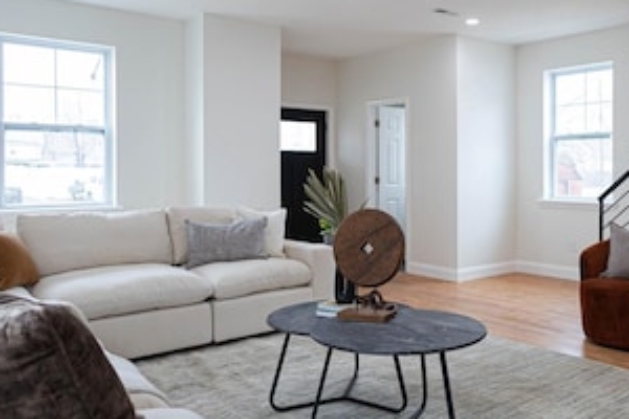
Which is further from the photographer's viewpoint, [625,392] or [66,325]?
[625,392]

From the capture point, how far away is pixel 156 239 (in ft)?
15.3

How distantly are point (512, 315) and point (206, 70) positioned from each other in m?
3.65

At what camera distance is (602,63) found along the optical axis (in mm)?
5738

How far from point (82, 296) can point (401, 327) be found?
6.77 ft

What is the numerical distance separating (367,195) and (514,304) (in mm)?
2866

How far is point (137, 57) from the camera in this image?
240 inches

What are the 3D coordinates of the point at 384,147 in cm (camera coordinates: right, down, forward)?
(92, -78, 740)

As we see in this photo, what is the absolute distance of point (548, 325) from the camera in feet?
14.5

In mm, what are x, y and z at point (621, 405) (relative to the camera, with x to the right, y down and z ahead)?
(1562, 996, 2851)

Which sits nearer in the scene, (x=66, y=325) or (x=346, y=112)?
(x=66, y=325)

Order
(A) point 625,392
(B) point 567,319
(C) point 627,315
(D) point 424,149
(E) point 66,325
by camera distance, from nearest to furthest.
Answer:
(E) point 66,325
(A) point 625,392
(C) point 627,315
(B) point 567,319
(D) point 424,149

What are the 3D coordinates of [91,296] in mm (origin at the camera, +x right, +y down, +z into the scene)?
(-1254, 497, 3860)

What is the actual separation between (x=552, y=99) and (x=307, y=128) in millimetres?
3189

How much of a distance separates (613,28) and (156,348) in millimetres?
5064

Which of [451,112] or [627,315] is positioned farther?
[451,112]

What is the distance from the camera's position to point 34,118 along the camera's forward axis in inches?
227

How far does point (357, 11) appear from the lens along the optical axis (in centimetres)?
551

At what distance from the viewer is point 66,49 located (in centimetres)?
589

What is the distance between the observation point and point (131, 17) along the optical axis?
6050 millimetres

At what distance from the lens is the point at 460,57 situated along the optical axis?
6.19m

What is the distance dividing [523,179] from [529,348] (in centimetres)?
323

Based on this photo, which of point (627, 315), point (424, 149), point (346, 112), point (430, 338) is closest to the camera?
point (430, 338)
